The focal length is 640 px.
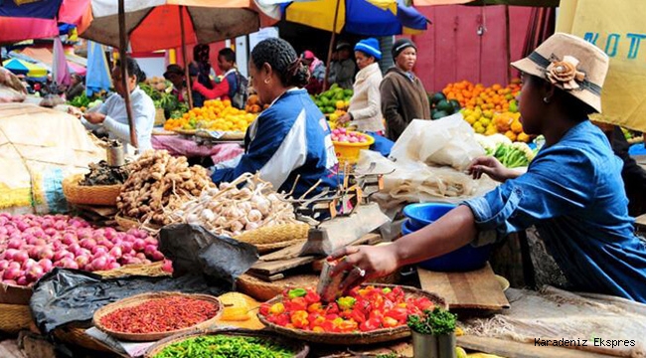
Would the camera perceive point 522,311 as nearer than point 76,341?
Yes

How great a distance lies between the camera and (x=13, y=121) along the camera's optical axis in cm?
568

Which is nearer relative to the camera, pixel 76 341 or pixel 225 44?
pixel 76 341

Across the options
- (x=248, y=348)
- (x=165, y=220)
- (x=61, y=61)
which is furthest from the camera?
(x=61, y=61)

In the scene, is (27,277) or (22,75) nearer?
(27,277)

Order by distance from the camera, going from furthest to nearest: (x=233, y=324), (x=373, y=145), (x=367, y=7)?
(x=367, y=7) → (x=373, y=145) → (x=233, y=324)

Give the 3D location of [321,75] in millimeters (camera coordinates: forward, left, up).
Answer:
(13969, 32, 2263)

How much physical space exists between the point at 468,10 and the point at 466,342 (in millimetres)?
12158

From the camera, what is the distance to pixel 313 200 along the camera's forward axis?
3.20 meters

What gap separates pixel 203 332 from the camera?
2.36 meters

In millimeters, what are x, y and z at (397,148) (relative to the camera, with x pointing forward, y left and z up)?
(4402, -509, 208)

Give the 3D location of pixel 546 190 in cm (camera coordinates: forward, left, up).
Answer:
(221, -77, -4)

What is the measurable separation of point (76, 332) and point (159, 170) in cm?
169

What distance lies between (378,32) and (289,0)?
414cm

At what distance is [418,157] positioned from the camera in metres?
4.34

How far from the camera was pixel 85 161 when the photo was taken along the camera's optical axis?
577 centimetres

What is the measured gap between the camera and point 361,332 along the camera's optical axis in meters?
2.10

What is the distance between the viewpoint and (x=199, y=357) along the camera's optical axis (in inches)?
82.0

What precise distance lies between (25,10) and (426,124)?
9623 millimetres

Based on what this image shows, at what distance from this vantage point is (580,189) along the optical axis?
7.38 feet

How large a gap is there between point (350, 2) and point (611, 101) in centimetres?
1009

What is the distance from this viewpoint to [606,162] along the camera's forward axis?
2307mm

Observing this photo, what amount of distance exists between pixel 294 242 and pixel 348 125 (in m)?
5.23
